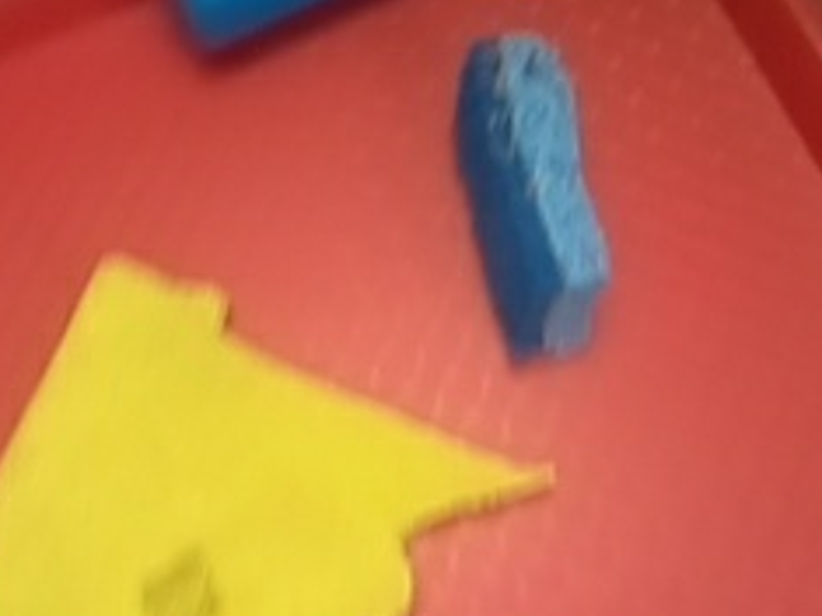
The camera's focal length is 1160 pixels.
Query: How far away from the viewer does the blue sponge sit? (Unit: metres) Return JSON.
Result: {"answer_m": 0.257}
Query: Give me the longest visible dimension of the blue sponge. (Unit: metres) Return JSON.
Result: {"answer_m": 0.077}
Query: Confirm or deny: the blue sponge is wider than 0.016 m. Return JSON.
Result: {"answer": true}
